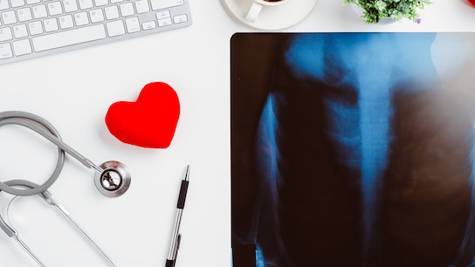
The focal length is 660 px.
Input: Can you tell how far the stethoscope chest piece is from the camera, in inches?
Output: 32.7 inches
Input: Give me the depth of the chest x-ray film. Use inches.
Output: 33.4 inches
Input: Tell me the distance from the viewpoint to the keyboard key at <69, 37>. Use inches.
Output: 32.8 inches
Input: Say how far the keyboard key at <69, 37> is from the chest x-ray film at <369, 171>. Use inches.
Output: 16.5 inches
Input: How far away does the red heart plush toy sit from the point where this was shot, in inches?
Output: 31.8 inches
Input: Tell me the distance from the camera to the black ballpoint pen. Use inches.
Output: 32.9 inches
Input: How far would I have to move to get from the red heart plush toy at <146, 117> to the black ballpoint pen at <177, 224> in a straight line, in inches?
Output: 5.6 inches
